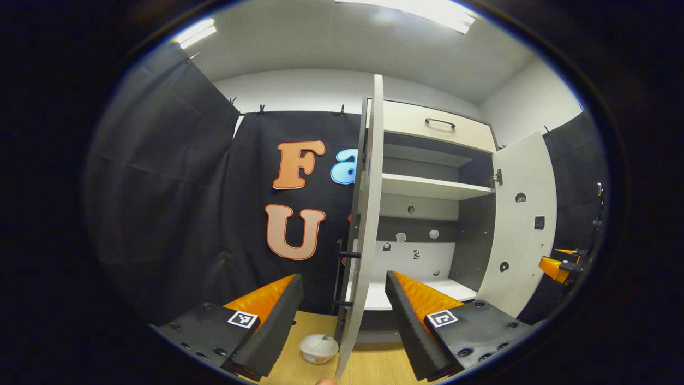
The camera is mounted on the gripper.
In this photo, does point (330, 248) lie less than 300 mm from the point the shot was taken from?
yes

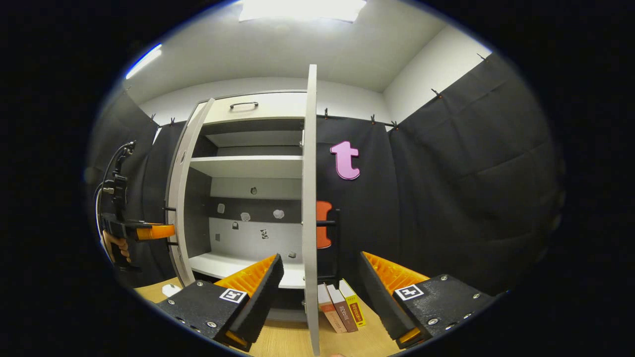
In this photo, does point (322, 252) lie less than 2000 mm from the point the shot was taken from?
yes

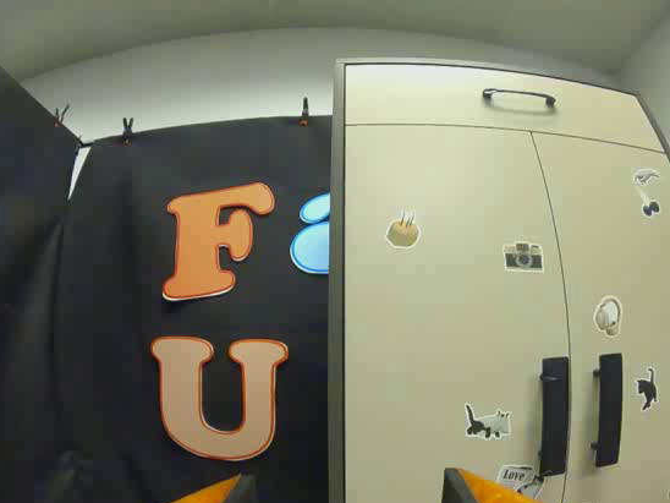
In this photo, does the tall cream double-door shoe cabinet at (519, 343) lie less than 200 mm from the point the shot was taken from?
no

